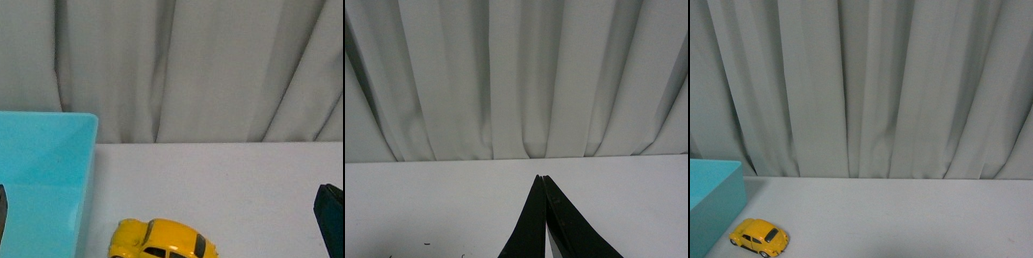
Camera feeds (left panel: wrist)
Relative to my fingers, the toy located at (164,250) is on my right.
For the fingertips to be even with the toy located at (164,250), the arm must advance 15.9 centimetres.
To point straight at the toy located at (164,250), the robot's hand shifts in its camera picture down.
